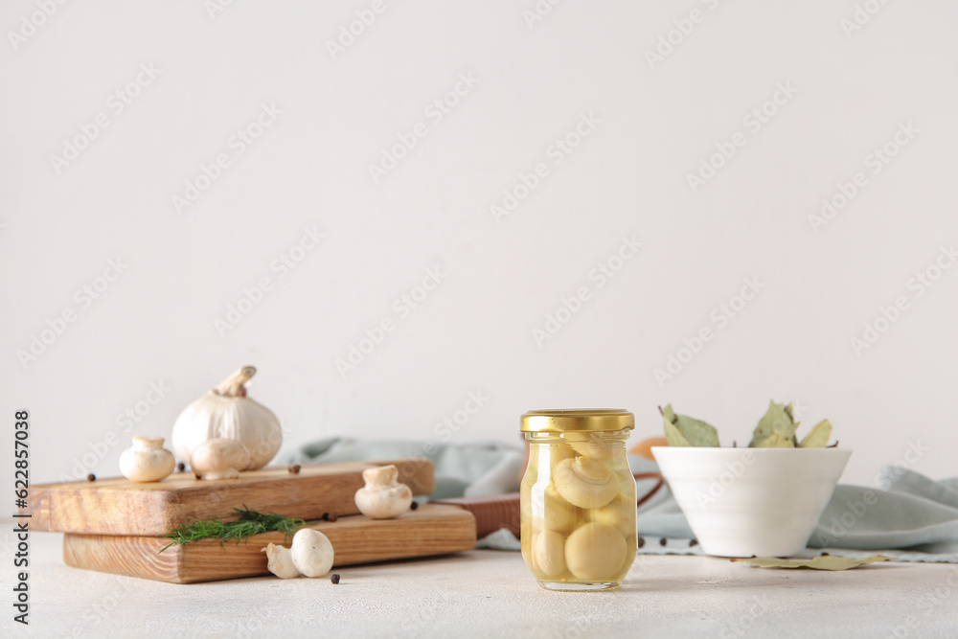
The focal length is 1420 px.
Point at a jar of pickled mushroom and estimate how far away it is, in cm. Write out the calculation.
Position in the image: (578, 499)
Endpoints: (576, 411), (580, 589)
Span in pixels = √((580 − 576)² + (589 − 411)²) = 178 px
Real span ≈ 9.8 cm
Distance from the camera = focal length × real span / span in pixels = 1420 × 9.8 / 178 = 78.2 cm
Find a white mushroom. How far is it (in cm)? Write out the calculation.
Position in the image: (595, 552)
Endpoints: (565, 559), (625, 544)
Span in pixels = √((625 − 565)² + (559 − 544)²) = 62 px
Real span ≈ 3.4 cm
Distance from the camera = focal length × real span / span in pixels = 1420 × 3.4 / 62 = 77.9 cm
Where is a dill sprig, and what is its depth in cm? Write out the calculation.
Position in the image: (233, 527)
Endpoints: (164, 535), (302, 519)
Span in pixels = √((302 − 164)² + (535 − 519)²) = 139 px
Real span ≈ 8.7 cm
Distance from the camera = focal length × real span / span in pixels = 1420 × 8.7 / 139 = 88.9 cm
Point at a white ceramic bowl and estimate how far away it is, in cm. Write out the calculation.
Position in the image: (752, 494)
Endpoints: (672, 490), (831, 496)
Span in pixels = √((831 − 672)² + (496 − 490)²) = 159 px
Real span ≈ 10.1 cm
Distance from the camera = focal length × real span / span in pixels = 1420 × 10.1 / 159 = 90.2 cm
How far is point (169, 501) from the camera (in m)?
0.868
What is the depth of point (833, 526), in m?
0.972
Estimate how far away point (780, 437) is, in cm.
90.4
